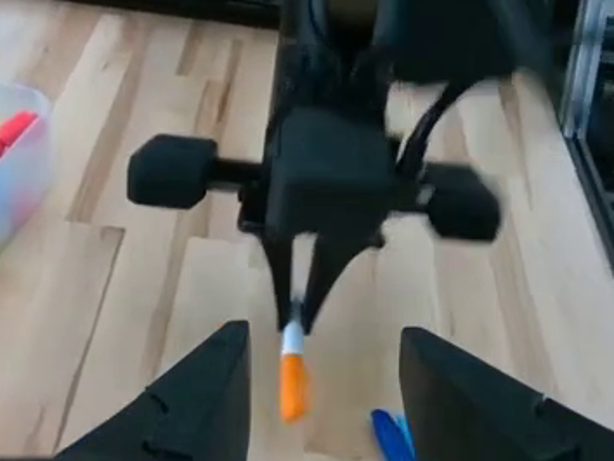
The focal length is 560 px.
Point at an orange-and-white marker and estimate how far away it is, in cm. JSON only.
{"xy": [293, 364], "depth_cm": 30.5}
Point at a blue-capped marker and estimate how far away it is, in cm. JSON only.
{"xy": [398, 453], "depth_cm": 30.9}
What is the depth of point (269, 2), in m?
0.568
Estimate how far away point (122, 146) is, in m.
0.446
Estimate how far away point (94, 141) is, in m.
0.445
